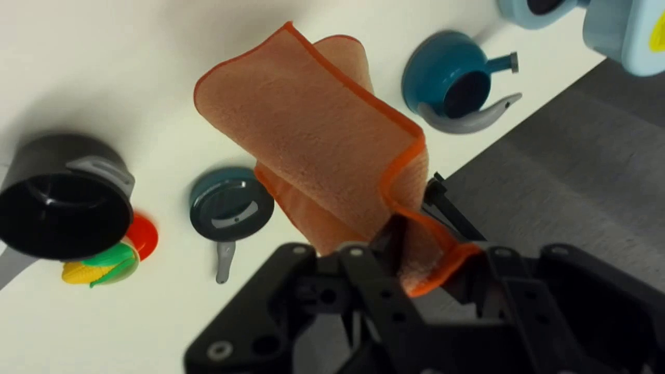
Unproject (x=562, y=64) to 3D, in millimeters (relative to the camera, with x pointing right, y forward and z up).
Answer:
(409, 684, 223)

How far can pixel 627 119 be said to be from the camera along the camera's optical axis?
997mm

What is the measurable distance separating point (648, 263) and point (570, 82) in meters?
0.47

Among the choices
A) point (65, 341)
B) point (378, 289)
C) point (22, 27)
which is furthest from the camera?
point (65, 341)

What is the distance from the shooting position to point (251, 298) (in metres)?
0.10

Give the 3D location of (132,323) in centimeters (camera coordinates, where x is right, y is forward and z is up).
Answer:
(-33.2, 62.7, -22.3)

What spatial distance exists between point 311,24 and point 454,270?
15.52 inches

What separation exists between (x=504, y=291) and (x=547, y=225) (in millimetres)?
1021

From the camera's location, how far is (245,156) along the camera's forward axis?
51.9cm

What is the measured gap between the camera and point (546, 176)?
102.9 centimetres

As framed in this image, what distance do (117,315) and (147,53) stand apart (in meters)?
0.43

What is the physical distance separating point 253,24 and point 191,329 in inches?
21.76

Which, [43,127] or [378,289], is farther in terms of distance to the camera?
[43,127]

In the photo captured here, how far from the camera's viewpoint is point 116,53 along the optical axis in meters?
0.38

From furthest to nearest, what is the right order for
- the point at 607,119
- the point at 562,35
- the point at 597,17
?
the point at 607,119, the point at 562,35, the point at 597,17

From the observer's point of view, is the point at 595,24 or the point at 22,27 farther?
the point at 595,24

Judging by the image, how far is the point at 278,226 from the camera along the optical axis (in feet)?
2.06

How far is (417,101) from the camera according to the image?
1.780 feet

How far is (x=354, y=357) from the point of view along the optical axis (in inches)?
3.42

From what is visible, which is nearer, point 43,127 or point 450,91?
point 43,127

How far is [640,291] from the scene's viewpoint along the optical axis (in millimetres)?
104

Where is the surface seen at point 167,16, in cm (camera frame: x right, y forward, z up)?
(-16.7, 38.0, 17.2)

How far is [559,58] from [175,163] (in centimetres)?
65.6
